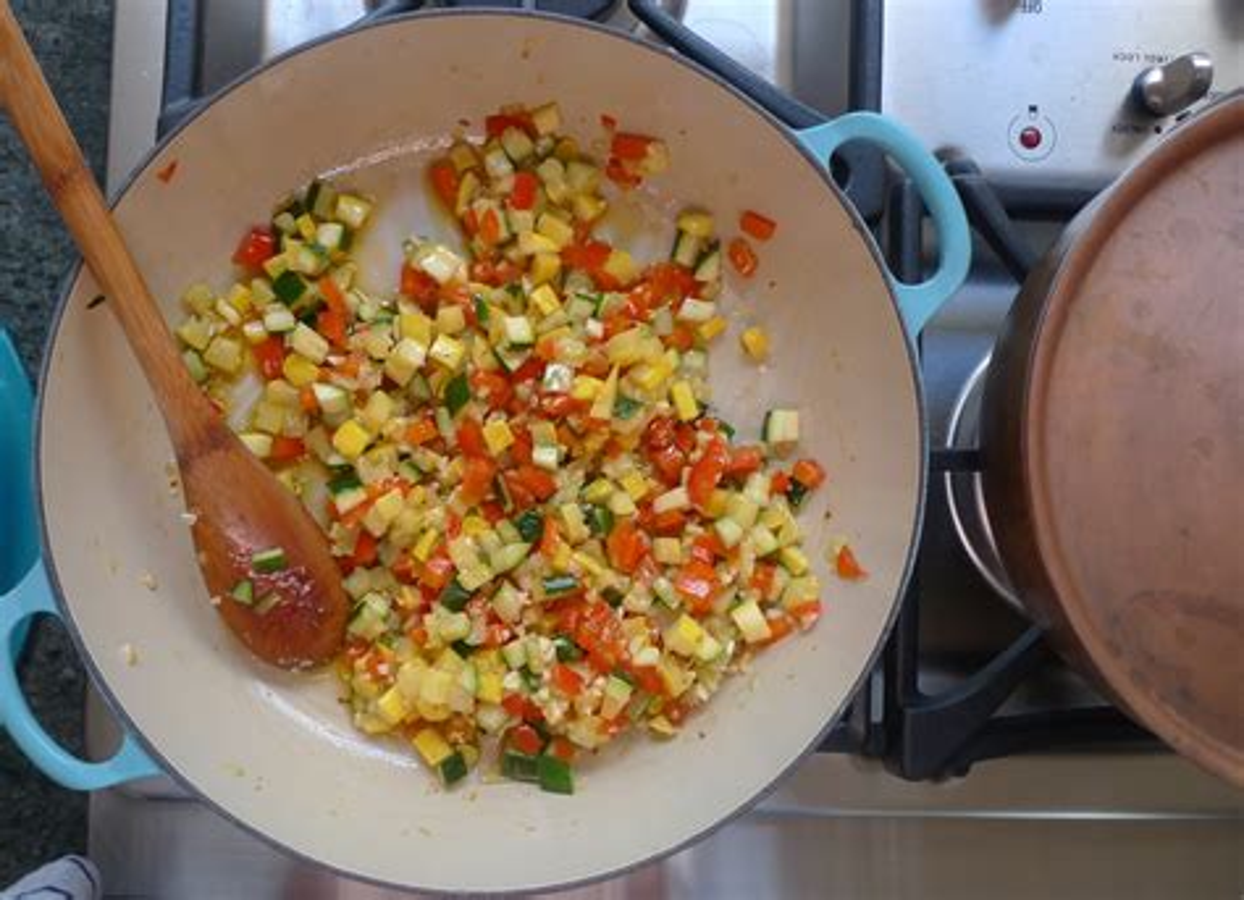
Along its longest axis, how long is the teal pot handle at (933, 200) (mm)? No need to be exact. Digits only.
Answer: 75
